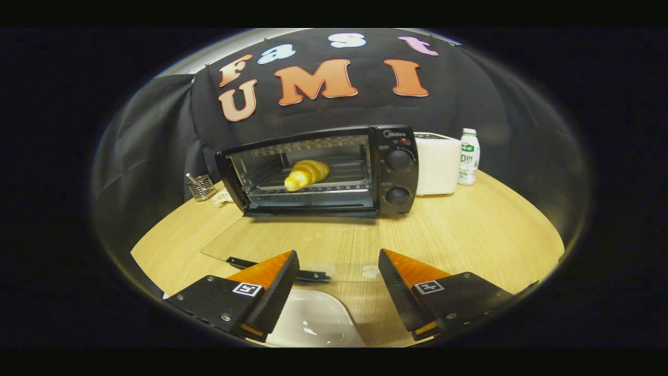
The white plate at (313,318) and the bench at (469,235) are 25.4cm apart.
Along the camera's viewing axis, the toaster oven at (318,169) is 32.2cm out.
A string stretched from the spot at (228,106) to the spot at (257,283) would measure 112.3cm.
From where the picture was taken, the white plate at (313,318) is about 13.8cm away.
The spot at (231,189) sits 30.3cm from the camera.
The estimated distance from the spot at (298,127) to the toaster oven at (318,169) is 59.0cm.
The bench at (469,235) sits 20.0cm from the camera.
